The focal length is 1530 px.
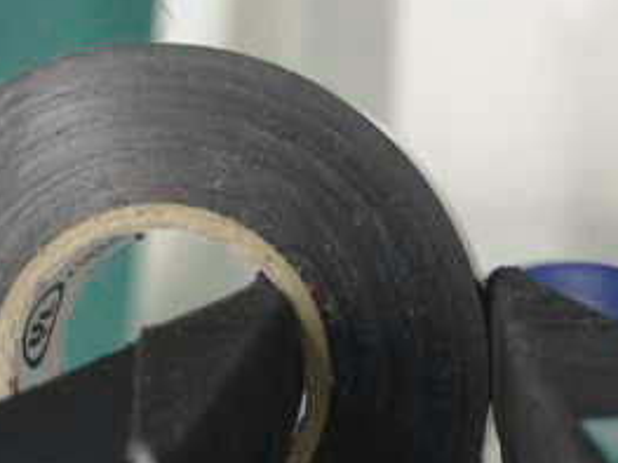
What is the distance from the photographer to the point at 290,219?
0.154 m

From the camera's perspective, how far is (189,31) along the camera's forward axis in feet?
0.727

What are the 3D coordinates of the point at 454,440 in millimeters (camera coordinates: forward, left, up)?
(154, -15, -21)

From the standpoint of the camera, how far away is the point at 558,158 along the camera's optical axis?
26.6 centimetres

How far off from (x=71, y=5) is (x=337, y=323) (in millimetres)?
128

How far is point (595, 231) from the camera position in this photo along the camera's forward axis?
262 mm

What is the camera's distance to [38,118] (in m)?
0.157

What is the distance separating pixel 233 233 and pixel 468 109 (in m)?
0.119

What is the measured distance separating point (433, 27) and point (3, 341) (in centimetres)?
13.3

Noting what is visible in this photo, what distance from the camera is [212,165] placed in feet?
0.509

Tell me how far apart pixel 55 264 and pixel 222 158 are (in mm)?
20

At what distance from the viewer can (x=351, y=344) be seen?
0.505ft

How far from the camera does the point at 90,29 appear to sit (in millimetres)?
264

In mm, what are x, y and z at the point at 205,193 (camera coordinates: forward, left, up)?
(155, 10, 4)

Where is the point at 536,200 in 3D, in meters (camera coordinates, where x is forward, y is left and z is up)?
(0.263, -0.040, 0.005)

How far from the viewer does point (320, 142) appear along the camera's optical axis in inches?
6.09

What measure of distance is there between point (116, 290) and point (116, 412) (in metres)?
0.149
